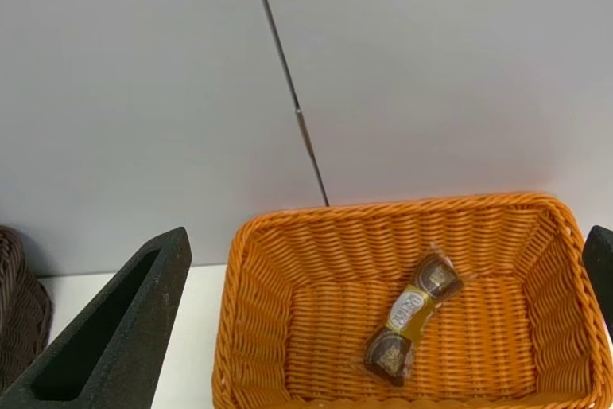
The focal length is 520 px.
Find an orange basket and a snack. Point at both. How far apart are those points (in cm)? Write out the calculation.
Orange basket: at (511, 371), depth ≈ 44.6 cm
Snack: at (436, 283), depth ≈ 45.0 cm
Difference across the image ≈ 9.9 cm
Depth difference = 45.0 - 44.6 = 0.4 cm
Straight-line distance = √(difference across the image² + depth difference²) = √(9.9² + 0.4²) = 9.9 cm
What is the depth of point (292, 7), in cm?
30.6
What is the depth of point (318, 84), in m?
0.353
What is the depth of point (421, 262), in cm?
46.8
